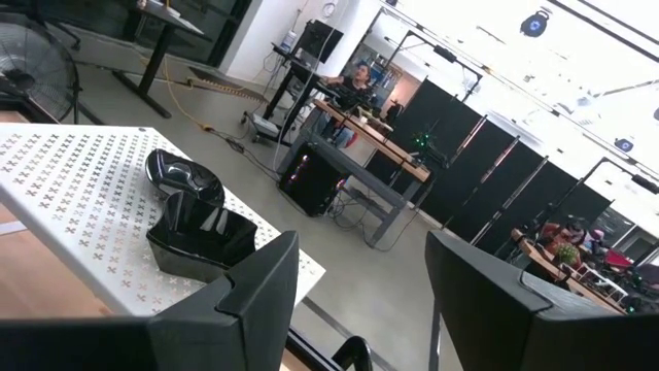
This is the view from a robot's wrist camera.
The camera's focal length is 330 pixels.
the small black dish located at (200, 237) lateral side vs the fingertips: left
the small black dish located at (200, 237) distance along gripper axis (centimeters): 19.3
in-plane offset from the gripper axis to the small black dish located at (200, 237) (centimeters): 14.4 left; 10.7 down
